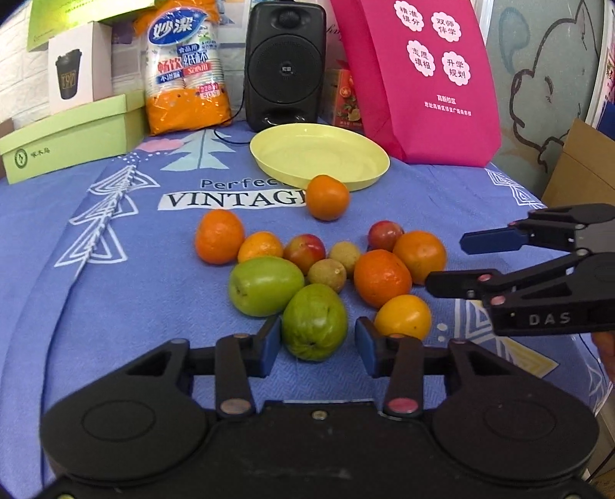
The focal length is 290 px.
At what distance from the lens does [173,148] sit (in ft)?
1.200

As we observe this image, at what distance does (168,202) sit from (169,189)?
1.18 inches

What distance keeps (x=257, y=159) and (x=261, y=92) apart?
0.546 feet

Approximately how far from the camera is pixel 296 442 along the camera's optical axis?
0.049 metres

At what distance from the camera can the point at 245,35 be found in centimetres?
41.3

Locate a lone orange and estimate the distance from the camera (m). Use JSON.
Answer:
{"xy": [328, 197], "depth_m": 0.258}

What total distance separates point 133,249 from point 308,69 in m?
0.366

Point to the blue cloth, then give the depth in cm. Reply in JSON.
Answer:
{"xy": [115, 269], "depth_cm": 18.6}

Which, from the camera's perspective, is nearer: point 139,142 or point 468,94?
point 139,142

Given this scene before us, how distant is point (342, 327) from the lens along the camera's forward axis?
0.143 meters

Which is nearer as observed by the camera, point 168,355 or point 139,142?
point 168,355

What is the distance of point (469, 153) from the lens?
0.445 m

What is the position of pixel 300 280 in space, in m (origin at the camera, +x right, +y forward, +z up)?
(-0.011, 0.178, -0.017)

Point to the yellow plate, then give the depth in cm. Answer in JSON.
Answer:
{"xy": [319, 156], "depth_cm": 38.1}

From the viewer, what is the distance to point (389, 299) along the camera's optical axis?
177 mm

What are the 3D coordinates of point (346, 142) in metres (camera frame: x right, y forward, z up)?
(0.043, 0.416, 0.168)

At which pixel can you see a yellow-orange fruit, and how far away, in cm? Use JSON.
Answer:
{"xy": [403, 317], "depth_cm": 15.7}

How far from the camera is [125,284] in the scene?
0.177 m

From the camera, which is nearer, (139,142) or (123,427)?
(123,427)

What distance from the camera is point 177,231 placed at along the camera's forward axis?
0.230m

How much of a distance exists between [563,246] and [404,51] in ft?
1.272
